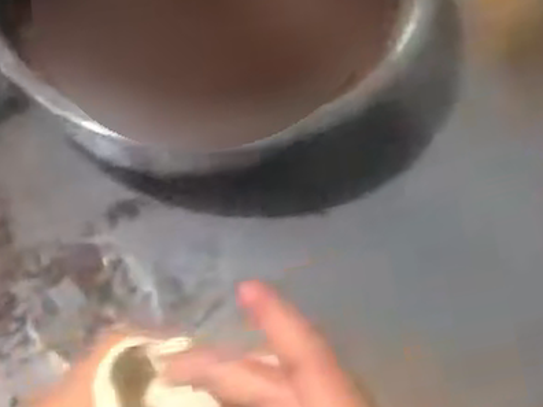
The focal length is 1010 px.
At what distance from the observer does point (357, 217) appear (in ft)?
2.77

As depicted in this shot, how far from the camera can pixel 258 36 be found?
834 millimetres

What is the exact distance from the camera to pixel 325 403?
14.05 inches

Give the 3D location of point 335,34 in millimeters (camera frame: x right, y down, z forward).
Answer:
(51, -136, 817)

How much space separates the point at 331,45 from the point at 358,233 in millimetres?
156

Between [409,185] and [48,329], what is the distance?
0.33m

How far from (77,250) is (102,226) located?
0.085ft

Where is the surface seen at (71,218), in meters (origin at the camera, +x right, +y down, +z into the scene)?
(-0.153, 0.012, 0.761)

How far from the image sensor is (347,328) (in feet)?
2.76

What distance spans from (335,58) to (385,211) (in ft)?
0.45

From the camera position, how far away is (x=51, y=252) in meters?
0.77

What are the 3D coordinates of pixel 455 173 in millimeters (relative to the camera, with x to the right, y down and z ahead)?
(157, -26, 879)

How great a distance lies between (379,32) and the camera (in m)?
0.80

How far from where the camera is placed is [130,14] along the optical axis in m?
0.82

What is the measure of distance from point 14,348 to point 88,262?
86 millimetres

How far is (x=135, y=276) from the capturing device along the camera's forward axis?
0.76 metres

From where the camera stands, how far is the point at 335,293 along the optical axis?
2.749 feet
